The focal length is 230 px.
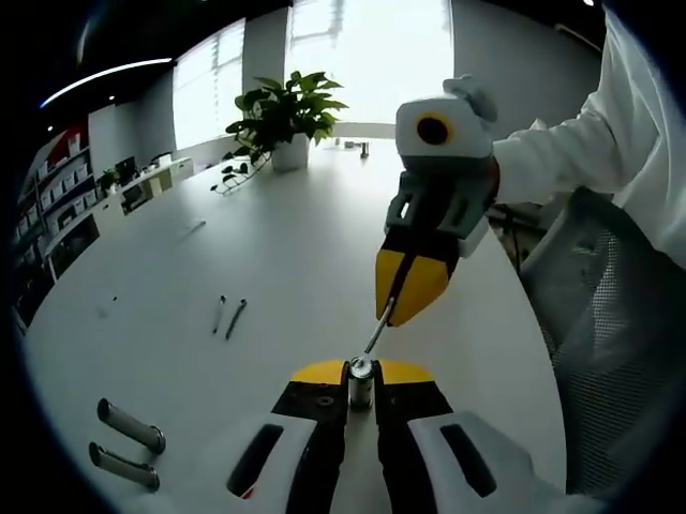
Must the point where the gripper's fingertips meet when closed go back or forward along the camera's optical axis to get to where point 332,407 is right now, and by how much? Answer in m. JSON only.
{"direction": "back", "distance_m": 0.048}

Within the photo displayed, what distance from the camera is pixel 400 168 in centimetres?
72.1

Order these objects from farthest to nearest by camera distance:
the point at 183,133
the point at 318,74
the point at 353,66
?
the point at 183,133 → the point at 353,66 → the point at 318,74

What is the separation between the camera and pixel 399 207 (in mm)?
173

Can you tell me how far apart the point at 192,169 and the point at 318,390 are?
3.241 m

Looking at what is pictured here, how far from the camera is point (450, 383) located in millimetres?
152

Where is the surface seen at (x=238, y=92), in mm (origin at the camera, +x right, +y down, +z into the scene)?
(-1504, -2127, 1962)

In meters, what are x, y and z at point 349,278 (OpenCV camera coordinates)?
(-0.009, 0.020, 0.257)

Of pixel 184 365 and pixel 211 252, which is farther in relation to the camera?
pixel 211 252

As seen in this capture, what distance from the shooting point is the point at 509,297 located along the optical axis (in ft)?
0.749

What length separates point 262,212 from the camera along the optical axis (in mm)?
413

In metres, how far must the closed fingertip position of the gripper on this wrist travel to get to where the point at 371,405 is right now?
0.051

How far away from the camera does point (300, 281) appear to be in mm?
254

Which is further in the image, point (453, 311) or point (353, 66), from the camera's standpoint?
point (353, 66)

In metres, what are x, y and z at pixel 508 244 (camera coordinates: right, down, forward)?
(1.170, -0.130, 1.482)

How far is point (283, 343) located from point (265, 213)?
30.2cm

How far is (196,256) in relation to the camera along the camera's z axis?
0.292 m

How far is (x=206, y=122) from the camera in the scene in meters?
2.246

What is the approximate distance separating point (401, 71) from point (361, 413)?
2435 millimetres

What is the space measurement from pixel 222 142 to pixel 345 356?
334.3cm

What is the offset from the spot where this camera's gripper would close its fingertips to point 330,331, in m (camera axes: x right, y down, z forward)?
(-0.028, 0.005, 0.082)

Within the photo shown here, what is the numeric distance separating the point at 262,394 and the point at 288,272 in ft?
0.501

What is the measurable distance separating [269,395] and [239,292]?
0.431 ft

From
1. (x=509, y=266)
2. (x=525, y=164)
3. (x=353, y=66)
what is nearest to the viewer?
(x=525, y=164)

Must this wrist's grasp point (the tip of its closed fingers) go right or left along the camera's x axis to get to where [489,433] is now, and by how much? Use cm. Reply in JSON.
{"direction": "right", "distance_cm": 3.6}

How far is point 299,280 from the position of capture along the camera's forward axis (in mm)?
255
